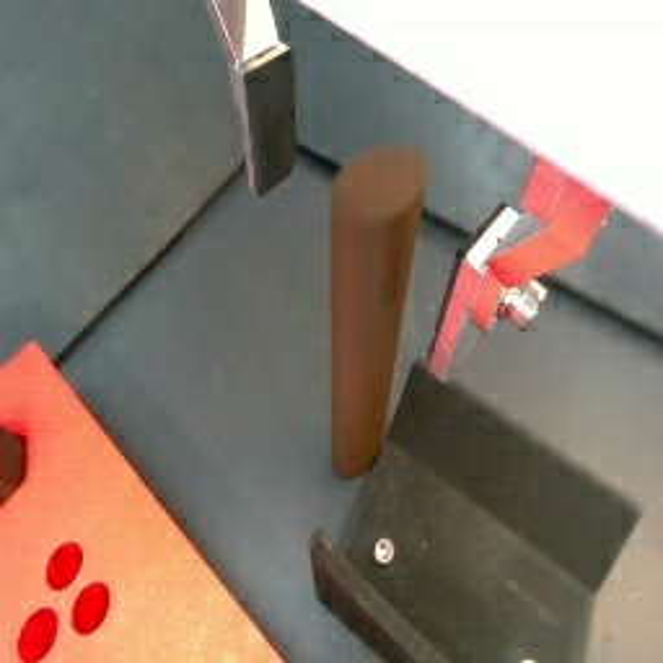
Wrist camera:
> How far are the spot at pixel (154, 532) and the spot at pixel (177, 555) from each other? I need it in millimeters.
14 millimeters.
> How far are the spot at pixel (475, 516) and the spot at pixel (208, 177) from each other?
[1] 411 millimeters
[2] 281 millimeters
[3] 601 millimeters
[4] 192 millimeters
[2]
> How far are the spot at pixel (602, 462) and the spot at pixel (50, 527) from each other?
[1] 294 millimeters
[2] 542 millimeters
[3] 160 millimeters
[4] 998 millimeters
[1]
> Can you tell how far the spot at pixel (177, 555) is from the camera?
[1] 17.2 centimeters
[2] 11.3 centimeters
[1]
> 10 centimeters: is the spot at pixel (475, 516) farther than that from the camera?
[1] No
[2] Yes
[2]
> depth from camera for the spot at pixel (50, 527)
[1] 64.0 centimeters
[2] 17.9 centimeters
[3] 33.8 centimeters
[2]
